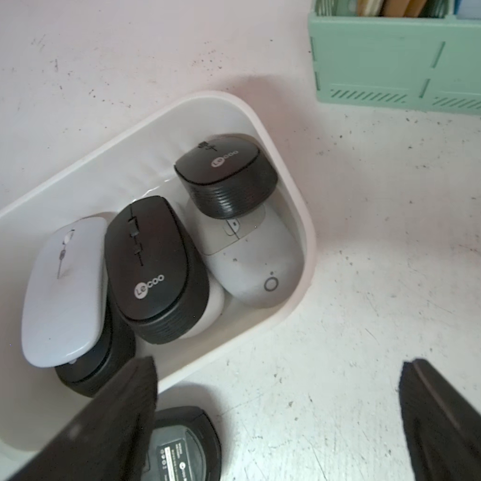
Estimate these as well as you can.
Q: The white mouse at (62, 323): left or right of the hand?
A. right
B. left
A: B
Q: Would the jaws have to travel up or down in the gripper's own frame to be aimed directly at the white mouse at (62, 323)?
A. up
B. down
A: B
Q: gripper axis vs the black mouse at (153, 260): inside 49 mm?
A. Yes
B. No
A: B
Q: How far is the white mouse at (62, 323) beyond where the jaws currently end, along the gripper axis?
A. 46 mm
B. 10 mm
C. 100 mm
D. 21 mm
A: C
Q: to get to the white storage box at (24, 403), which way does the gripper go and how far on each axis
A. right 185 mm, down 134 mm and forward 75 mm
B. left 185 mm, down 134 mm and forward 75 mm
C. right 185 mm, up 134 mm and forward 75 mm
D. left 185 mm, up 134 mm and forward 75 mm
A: B
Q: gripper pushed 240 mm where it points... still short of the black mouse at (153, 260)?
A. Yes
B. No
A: B
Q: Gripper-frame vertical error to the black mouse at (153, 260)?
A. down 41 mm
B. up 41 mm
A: A
